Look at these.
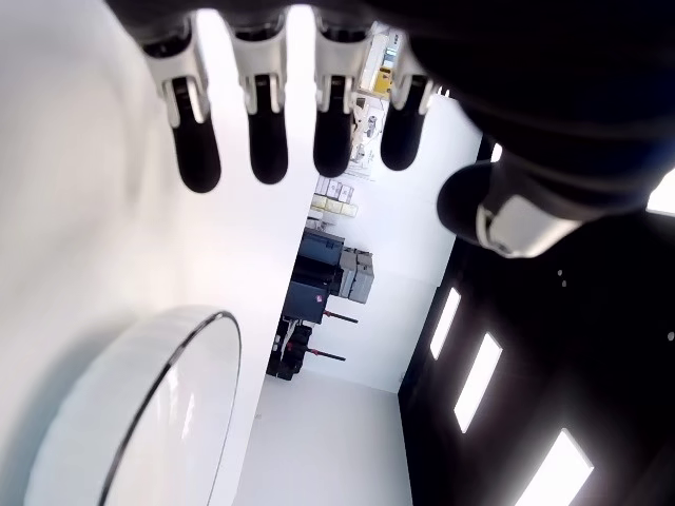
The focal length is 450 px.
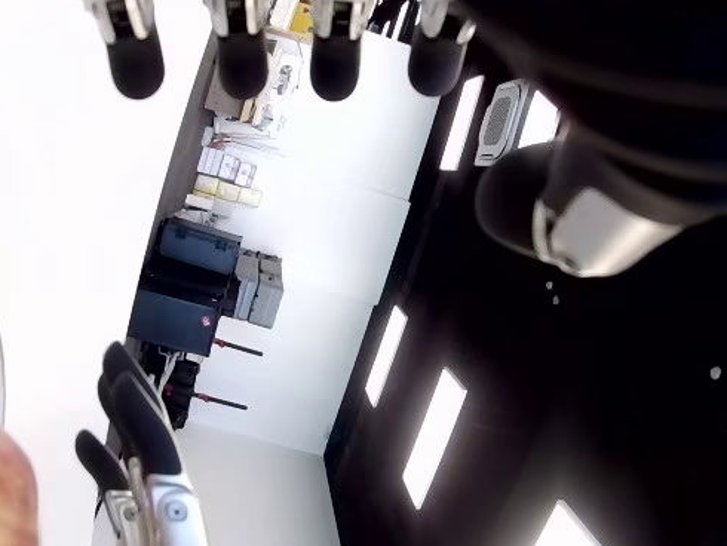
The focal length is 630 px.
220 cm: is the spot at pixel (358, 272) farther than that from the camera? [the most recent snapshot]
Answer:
Yes.
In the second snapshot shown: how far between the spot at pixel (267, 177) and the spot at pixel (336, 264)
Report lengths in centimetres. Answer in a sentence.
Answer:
The 3D distance between the spot at pixel (267, 177) and the spot at pixel (336, 264) comes to 90.2 cm.
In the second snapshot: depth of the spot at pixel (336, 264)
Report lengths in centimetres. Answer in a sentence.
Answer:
The spot at pixel (336, 264) sits 495.2 cm from the camera.
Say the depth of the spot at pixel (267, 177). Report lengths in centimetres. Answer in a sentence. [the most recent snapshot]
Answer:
The spot at pixel (267, 177) is at a depth of 455.7 cm.
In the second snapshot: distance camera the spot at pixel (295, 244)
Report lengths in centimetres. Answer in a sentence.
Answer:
The range from the camera to the spot at pixel (295, 244) is 479.5 cm.
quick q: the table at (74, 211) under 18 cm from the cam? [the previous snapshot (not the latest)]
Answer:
Yes.
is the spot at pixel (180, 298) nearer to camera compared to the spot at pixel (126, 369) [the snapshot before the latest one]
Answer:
No.
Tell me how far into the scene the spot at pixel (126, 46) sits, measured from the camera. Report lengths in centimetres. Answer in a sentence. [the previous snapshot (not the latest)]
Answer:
Relative to the camera, the spot at pixel (126, 46) sits at a depth of 10.2 cm.
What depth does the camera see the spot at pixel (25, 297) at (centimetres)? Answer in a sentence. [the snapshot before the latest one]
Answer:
Along the camera's viewing axis, the spot at pixel (25, 297) is 8.9 cm out.
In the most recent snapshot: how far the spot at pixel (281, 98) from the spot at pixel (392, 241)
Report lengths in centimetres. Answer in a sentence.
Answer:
The vector from the spot at pixel (281, 98) to the spot at pixel (392, 241) has a length of 145.5 cm.
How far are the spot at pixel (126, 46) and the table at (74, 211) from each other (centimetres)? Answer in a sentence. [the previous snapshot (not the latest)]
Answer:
The table at (74, 211) lies at a distance from the spot at pixel (126, 46) of about 4.9 cm.
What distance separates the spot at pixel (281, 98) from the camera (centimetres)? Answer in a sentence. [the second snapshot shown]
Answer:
The spot at pixel (281, 98) has a depth from the camera of 439.2 cm.
